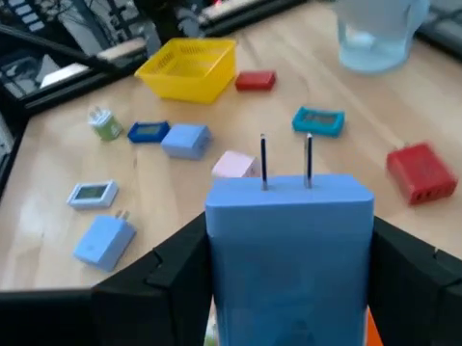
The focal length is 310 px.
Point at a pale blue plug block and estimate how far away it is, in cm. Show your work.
Location: (288, 236)
Edge pixels: (209, 240), (371, 240)
Size in the image = 371 - 209 = 162 px
True size ≈ 4.3 cm
Distance = focal length · true size / size in the image = 310 · 4.3 / 162 = 8.2 cm
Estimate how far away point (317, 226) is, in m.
0.08
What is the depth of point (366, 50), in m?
0.49
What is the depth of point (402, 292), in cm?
7.2
